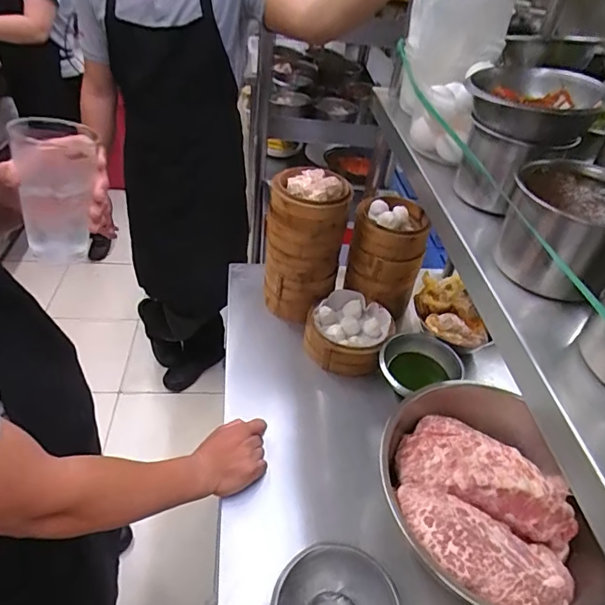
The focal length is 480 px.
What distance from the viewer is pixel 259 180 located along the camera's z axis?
1712 mm

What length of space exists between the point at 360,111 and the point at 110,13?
2.879ft

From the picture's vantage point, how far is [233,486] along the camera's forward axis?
2.248 ft

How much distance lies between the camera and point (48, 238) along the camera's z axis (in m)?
0.538

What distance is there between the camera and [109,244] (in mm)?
2372

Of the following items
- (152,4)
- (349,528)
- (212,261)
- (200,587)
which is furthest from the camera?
(212,261)

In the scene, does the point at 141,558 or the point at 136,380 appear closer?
the point at 141,558

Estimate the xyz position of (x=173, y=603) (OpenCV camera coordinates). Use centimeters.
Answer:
(-36.0, 84.2, 132.9)

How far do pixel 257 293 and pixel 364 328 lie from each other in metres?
0.252

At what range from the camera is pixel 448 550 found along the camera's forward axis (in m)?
0.560

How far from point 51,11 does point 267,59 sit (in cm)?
81.0

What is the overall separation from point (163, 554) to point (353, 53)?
2.015 meters

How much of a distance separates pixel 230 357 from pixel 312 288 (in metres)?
0.219

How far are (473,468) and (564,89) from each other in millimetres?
479

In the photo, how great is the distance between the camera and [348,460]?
2.721ft

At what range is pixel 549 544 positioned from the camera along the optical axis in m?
0.652

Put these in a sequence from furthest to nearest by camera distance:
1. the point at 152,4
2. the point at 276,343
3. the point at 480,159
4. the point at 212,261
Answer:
the point at 212,261
the point at 152,4
the point at 276,343
the point at 480,159

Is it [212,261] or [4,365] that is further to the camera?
[212,261]

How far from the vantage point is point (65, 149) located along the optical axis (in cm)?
51.6

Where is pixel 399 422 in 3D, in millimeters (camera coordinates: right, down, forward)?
(145, 181, 713)

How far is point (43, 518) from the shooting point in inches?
18.13

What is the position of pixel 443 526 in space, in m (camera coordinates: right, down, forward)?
(0.170, 0.271, 0.574)

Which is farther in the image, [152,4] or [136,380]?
[136,380]
